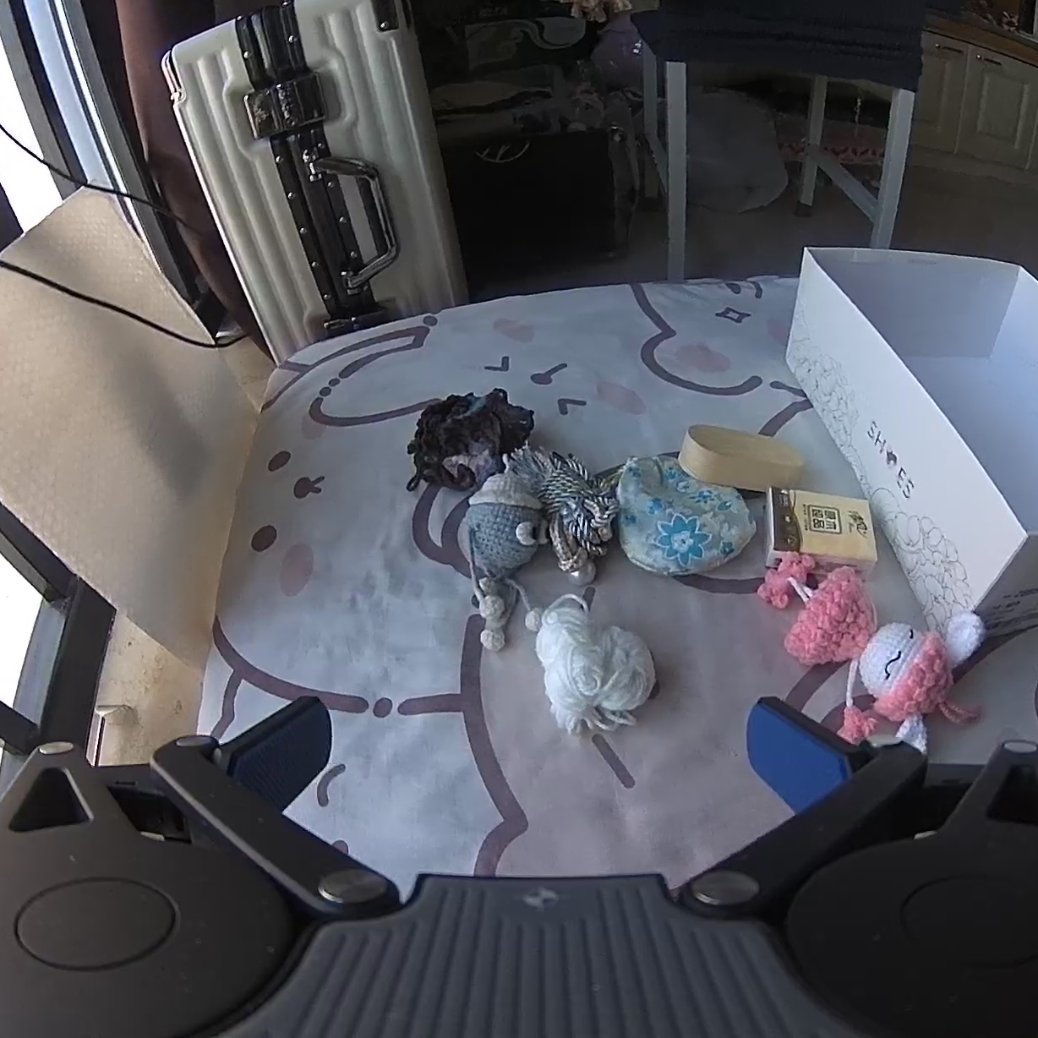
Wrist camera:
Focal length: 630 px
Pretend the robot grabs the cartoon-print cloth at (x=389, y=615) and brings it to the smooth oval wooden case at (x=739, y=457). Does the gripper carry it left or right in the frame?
right

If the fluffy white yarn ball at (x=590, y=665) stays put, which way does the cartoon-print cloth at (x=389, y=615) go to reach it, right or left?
right

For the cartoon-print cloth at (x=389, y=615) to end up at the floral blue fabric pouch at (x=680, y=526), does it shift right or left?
right

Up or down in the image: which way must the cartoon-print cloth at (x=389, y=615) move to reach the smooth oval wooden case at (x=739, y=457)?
up

